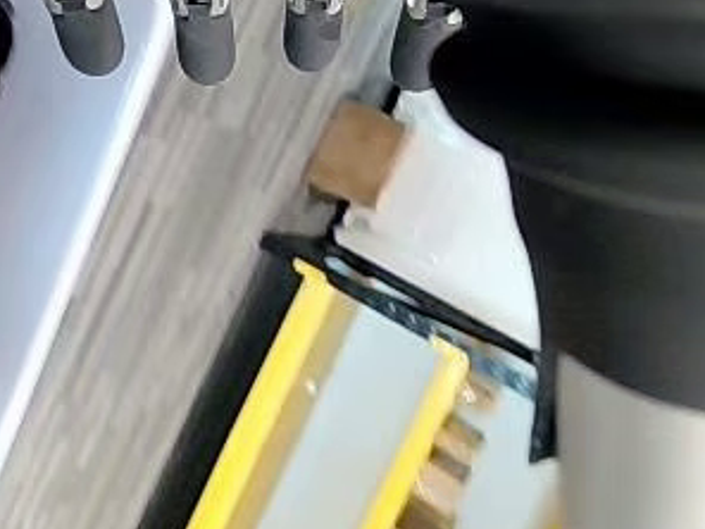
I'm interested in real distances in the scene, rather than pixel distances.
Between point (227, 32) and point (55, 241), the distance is 30.6 cm.
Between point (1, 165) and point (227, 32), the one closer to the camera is point (227, 32).
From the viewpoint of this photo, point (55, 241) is 43.8 cm away.
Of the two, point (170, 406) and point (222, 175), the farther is point (170, 406).
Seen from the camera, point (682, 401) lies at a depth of 6.2 cm.
